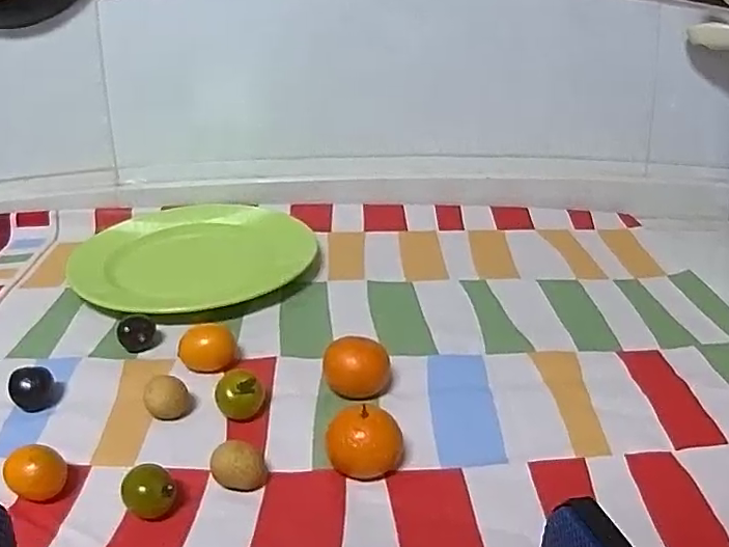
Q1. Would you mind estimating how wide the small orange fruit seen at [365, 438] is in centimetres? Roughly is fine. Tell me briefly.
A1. I'd estimate 4 cm.

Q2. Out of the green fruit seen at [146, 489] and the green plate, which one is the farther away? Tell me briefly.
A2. The farther one is the green plate.

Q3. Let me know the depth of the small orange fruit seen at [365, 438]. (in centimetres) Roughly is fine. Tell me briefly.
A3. About 31 cm.

